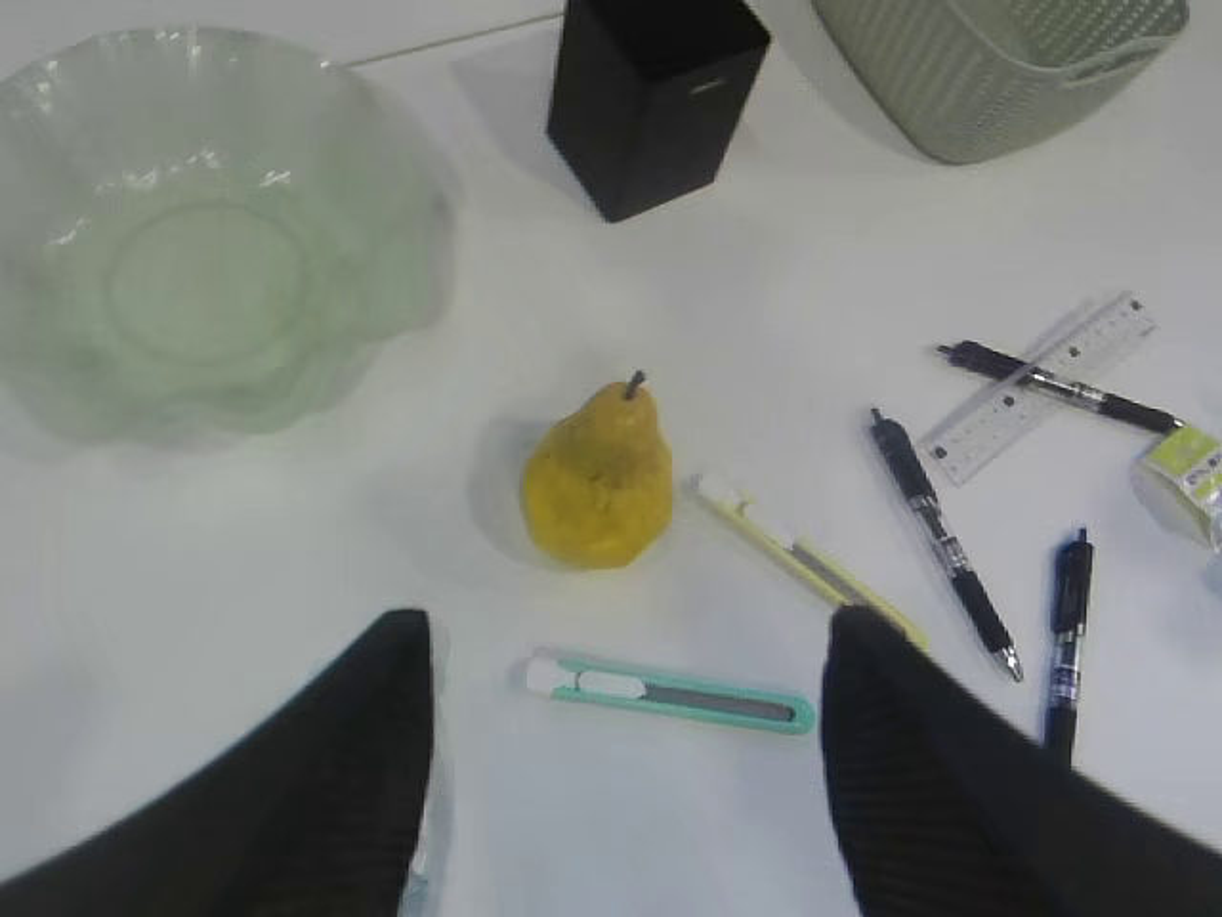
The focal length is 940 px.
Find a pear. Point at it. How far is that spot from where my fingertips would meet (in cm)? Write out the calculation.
Where the fingertips would meet: pixel (631, 674), depth: about 12.0 cm
Pear: pixel (596, 482), depth: about 38.2 cm
Ahead = object depth - fingertip depth = 38.2 - 12.0 = 26.2 cm
Right of the fingertips: about -0.9 cm
Down from the fingertips: about -0.9 cm
Distance = sqrt(ahead^2 + right^2 + down^2) = sqrt(26.2^2 + (-0.9)^2 + (-0.9)^2) = 26.2 cm
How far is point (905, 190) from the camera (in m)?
0.562
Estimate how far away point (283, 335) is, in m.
0.456
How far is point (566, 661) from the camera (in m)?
0.404
